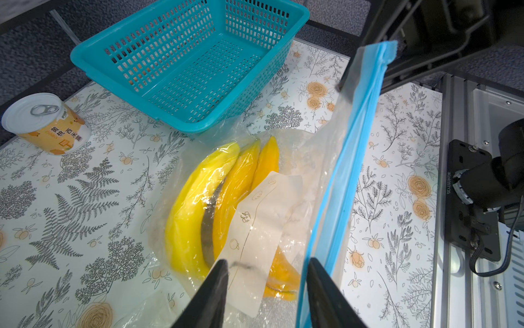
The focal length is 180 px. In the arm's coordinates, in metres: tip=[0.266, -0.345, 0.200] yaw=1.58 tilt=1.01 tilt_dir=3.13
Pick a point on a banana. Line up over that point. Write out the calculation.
Banana: at (184, 220)
Spot straight below the gripper: (261, 275)
Offset right in the picture: about -0.086 m
Offset up in the picture: about 0.049 m
Picture right, in the arm's axes = (cos(yaw), sin(yaw)) = (cos(1.58), sin(1.58)) = (-0.009, 1.000)
Picture up, in the arm's axes = (-sin(yaw), cos(yaw)) = (-1.000, -0.009)
Move = offset right * picture right + offset up * picture up = -0.086 * (-0.009, 1.000) + 0.049 * (-1.000, -0.009) = (-0.048, -0.086) m
Target = tip + move = (0.266, -0.345) + (-0.048, -0.086) = (0.218, -0.431) m
Length of the move = sqrt((-0.048)^2 + (-0.086)^2) = 0.098 m
Lined up before moving (within 0.02 m)? 0.098 >= 0.02, so no
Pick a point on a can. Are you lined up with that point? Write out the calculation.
Can: at (51, 129)
Spot straight below the gripper: (261, 275)
Offset right in the picture: about -0.319 m
Offset up in the picture: about 0.180 m
Picture right, in the arm's axes = (cos(yaw), sin(yaw)) = (cos(1.58), sin(1.58)) = (-0.009, 1.000)
Picture up, in the arm's axes = (-sin(yaw), cos(yaw)) = (-1.000, -0.009)
Move = offset right * picture right + offset up * picture up = -0.319 * (-0.009, 1.000) + 0.180 * (-1.000, -0.009) = (-0.177, -0.321) m
Target = tip + move = (0.266, -0.345) + (-0.177, -0.321) = (0.089, -0.666) m
Length of the move = sqrt((-0.177)^2 + (-0.321)^2) = 0.367 m
Lined up (within 0.02 m)? 0.367 >= 0.02, so no
